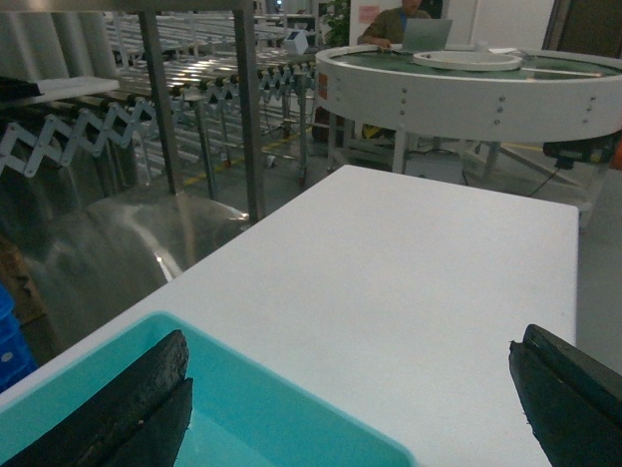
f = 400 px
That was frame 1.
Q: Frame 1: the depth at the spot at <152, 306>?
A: 503 millimetres.
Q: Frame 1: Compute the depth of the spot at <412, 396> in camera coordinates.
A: 379 millimetres.
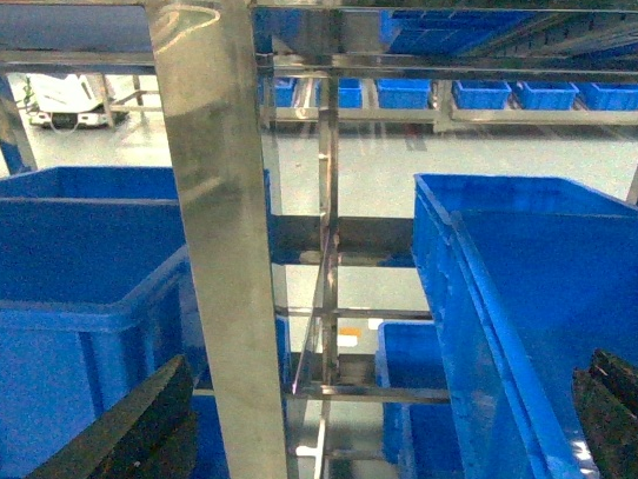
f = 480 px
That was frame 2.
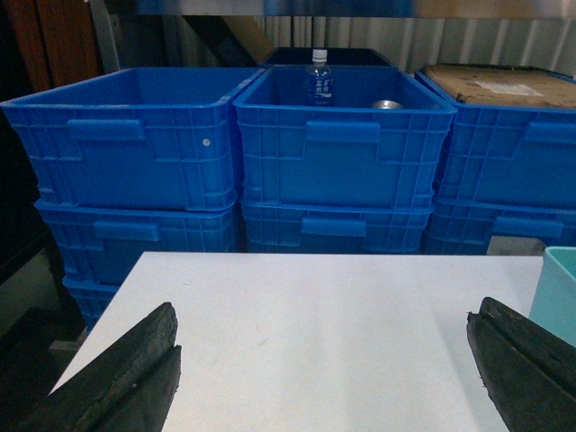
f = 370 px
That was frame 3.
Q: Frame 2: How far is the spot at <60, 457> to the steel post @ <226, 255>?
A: 146 millimetres.
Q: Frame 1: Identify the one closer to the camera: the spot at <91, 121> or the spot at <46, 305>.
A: The spot at <46, 305>.
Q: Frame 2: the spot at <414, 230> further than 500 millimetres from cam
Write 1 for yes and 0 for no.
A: 1
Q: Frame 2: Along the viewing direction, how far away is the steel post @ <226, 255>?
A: 216 millimetres.
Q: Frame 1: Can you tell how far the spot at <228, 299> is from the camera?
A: 519 millimetres.
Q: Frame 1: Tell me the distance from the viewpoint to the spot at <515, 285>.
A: 538 millimetres.
